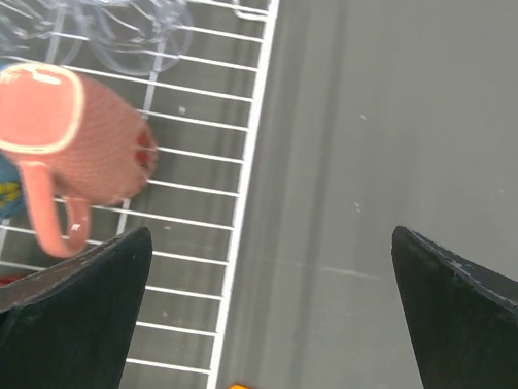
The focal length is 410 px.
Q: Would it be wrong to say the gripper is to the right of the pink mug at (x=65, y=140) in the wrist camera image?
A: No.
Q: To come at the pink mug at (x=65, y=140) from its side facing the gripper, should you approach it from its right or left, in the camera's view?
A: Right.
